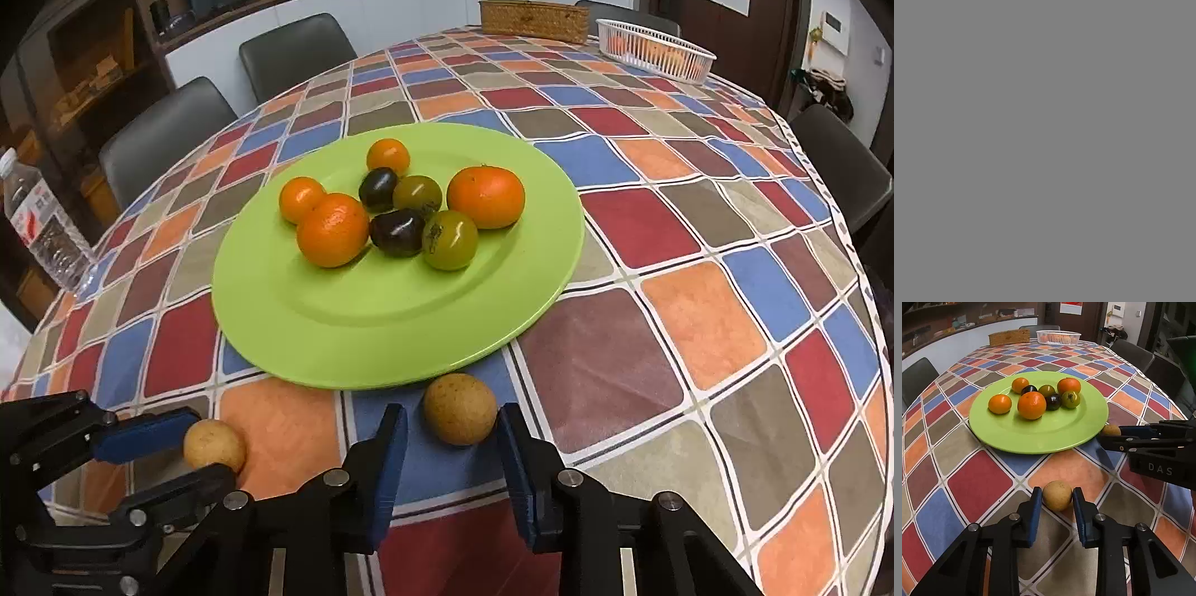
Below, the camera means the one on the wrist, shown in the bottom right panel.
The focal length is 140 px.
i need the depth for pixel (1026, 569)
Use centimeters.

It's roughly 8.8 centimeters from the lens.

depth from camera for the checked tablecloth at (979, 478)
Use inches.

Looks like 5.6 inches.

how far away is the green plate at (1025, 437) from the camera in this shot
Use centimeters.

I'd estimate 16.2 centimeters.

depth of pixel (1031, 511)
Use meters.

Depth: 0.087 meters.

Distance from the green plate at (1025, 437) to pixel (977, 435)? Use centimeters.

approx 6.2 centimeters

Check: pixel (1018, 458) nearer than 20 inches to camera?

Yes.

